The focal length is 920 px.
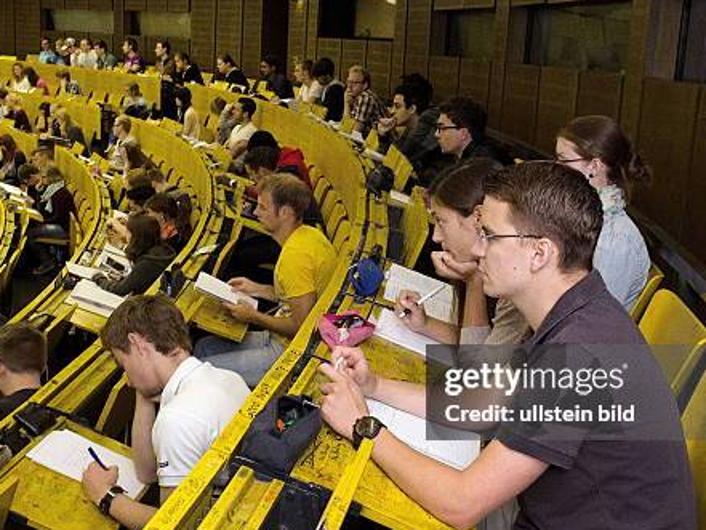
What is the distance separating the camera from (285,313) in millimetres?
3965

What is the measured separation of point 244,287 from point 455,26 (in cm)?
838

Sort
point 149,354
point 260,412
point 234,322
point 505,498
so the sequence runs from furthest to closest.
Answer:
point 234,322 > point 149,354 > point 260,412 > point 505,498

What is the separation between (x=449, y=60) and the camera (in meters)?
11.1

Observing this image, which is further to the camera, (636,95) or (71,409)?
(636,95)

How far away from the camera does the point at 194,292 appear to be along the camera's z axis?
402 cm

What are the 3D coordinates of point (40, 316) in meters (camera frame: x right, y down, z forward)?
(-1.59, 0.26, 4.66)

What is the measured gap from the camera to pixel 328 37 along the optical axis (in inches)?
587

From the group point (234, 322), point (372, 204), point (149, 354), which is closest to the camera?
point (149, 354)

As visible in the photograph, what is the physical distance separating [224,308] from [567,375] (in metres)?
2.38

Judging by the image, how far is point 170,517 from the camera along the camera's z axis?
1650mm

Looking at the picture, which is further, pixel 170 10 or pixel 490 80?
pixel 170 10

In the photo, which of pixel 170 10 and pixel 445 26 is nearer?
pixel 445 26

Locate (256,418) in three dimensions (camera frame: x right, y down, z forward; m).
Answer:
(-0.22, 0.34, 2.05)

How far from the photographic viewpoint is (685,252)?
513cm

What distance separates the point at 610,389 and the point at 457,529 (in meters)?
0.39

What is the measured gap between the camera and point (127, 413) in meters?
3.34

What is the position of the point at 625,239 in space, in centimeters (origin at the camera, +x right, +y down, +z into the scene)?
(82, -8, 278)

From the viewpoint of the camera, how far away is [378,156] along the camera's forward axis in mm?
6220

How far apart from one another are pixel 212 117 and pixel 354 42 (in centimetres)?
386

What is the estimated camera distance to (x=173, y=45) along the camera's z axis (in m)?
18.7

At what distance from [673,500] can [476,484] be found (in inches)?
15.4

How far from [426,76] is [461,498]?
34.4ft
